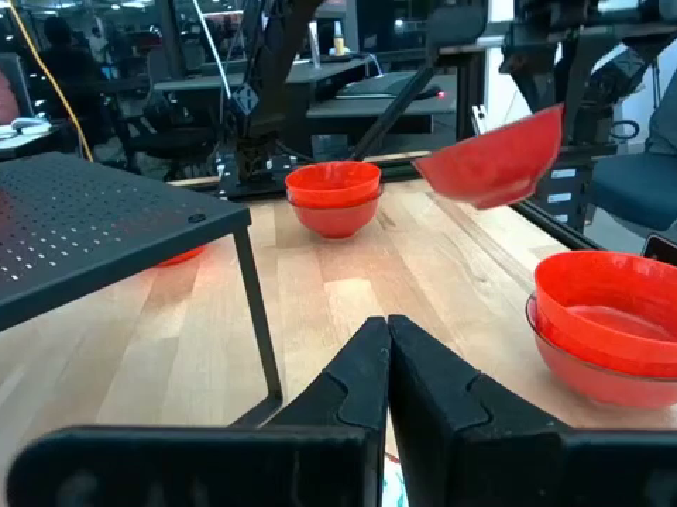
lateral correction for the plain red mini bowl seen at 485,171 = right: 9.3 cm
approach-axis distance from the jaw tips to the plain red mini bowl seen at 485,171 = 24.6 cm
